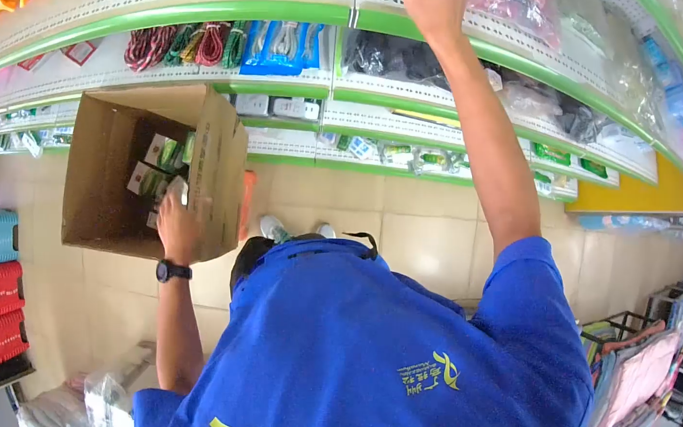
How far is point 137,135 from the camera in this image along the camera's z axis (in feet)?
2.72

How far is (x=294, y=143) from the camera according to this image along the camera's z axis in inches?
56.63

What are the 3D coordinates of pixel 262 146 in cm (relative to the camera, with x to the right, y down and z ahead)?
(-39.0, -33.3, 142.2)

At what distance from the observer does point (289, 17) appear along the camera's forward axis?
1.484 feet

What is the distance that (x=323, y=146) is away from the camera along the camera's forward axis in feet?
4.78

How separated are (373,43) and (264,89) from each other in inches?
11.17

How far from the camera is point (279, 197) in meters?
1.66

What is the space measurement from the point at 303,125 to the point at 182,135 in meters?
0.43

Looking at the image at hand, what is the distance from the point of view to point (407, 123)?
106.8 centimetres

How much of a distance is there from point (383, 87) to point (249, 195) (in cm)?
109.0

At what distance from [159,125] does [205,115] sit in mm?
433

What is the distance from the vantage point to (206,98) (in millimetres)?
583

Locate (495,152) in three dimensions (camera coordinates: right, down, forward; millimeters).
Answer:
(193, -73, 329)

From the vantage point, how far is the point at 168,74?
616 mm

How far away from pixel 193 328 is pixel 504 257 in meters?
0.46

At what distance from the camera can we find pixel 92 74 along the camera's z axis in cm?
59.1

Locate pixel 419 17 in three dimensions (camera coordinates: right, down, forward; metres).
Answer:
(0.098, -0.228, 0.288)
